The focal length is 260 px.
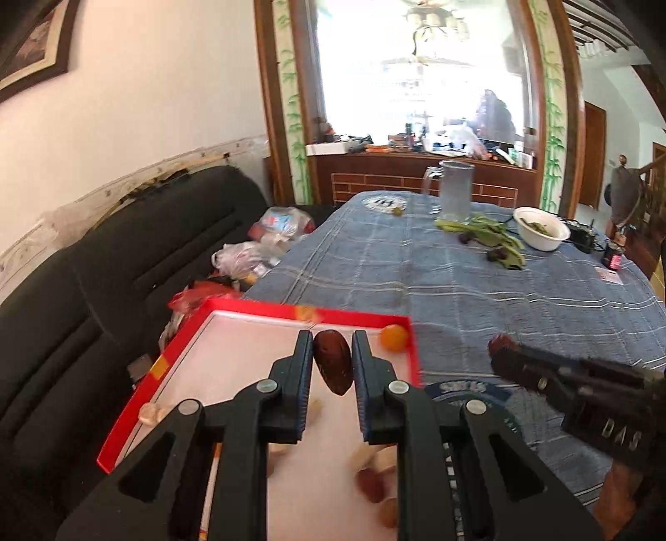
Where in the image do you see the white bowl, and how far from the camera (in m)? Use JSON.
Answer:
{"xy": [541, 234], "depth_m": 0.385}

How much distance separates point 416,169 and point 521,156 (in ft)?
1.770

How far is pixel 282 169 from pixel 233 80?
681 millimetres

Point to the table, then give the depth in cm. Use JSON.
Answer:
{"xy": [479, 291], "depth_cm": 33.6}

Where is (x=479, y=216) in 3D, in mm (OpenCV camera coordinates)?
(354, -138, 524)

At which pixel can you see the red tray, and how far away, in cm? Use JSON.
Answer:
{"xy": [267, 310], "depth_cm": 30.8}

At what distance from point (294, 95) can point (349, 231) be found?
121.5 cm

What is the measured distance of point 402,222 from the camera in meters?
0.567

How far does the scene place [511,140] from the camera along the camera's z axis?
944mm

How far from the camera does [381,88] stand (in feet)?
3.620

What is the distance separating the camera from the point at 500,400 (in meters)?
0.192

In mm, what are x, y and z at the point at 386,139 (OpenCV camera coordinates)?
(309, -741, 1246)

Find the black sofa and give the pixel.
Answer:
(83,300)

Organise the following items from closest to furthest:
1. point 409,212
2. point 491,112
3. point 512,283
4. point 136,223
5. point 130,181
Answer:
point 512,283 → point 409,212 → point 136,223 → point 130,181 → point 491,112

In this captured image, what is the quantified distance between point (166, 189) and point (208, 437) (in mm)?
1131

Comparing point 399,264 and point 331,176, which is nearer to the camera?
point 399,264

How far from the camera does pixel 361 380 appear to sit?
3.38 inches

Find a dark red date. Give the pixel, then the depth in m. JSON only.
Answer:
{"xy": [332, 361], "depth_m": 0.112}

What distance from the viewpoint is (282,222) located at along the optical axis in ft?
3.354

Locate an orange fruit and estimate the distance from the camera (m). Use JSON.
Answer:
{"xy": [393, 338], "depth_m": 0.256}

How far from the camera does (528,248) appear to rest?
42.9cm

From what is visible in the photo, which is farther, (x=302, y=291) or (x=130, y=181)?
(x=130, y=181)

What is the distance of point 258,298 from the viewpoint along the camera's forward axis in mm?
356
